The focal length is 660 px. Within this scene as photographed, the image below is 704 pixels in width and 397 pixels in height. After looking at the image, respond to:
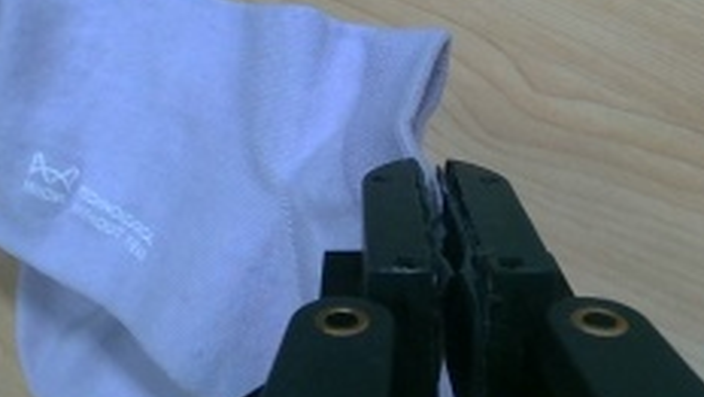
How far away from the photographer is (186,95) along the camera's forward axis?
158mm

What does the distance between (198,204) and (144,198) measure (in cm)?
2.1

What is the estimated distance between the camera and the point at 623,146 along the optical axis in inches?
8.35

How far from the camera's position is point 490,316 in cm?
7.5

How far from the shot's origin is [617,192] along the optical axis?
20.5 centimetres

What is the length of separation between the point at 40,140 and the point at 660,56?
20.1 centimetres

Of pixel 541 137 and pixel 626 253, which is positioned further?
pixel 541 137

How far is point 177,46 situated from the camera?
0.540 feet

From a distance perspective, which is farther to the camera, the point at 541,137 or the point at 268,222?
the point at 541,137

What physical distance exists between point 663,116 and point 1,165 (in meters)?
0.199

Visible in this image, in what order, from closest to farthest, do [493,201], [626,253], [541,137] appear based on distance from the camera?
[493,201], [626,253], [541,137]

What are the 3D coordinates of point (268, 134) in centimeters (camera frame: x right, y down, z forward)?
(-1.6, -1.3, 13.0)

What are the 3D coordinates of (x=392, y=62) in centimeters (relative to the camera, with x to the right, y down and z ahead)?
(0.8, -2.5, 12.1)

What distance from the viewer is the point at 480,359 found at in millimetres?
77

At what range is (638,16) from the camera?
239 mm

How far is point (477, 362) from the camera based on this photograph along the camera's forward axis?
0.256 ft

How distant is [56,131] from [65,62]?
19 mm

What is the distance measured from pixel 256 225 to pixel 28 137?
82 millimetres

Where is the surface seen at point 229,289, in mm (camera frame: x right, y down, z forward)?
(-22, 16, 119)

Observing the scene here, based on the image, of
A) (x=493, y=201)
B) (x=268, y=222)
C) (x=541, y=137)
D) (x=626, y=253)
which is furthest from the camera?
(x=541, y=137)

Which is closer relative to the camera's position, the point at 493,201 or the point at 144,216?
the point at 493,201

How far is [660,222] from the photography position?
0.197 meters
